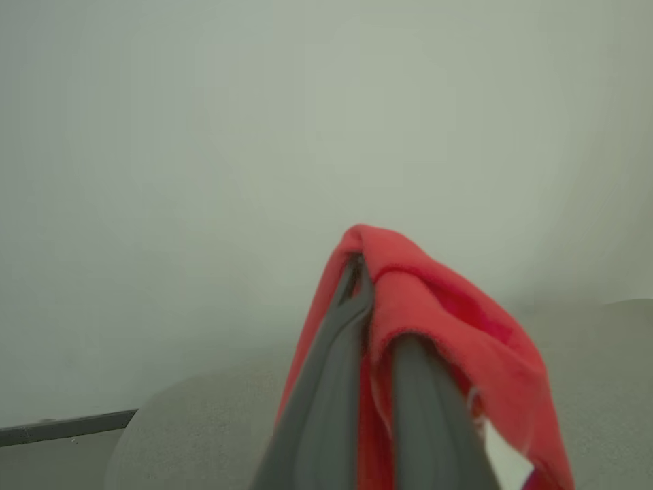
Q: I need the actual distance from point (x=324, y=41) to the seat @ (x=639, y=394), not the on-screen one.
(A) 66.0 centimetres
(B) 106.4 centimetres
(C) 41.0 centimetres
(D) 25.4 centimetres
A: A
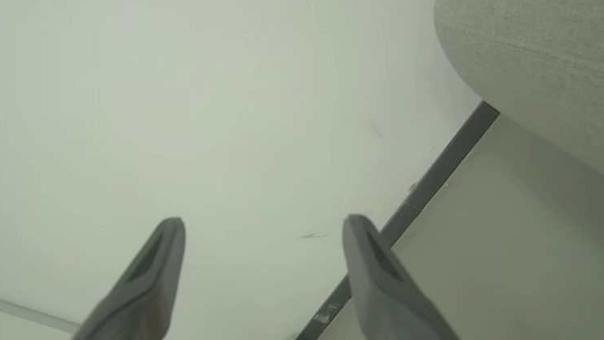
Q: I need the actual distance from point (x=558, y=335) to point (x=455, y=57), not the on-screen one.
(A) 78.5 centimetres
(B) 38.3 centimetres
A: B
